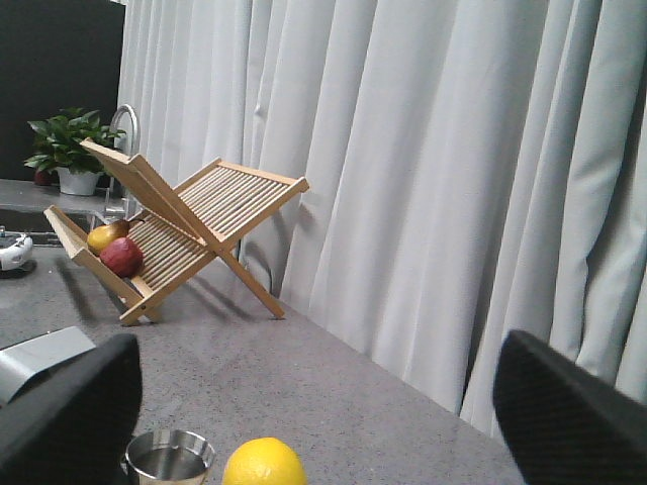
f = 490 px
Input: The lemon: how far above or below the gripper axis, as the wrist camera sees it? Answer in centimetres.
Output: down 22.5
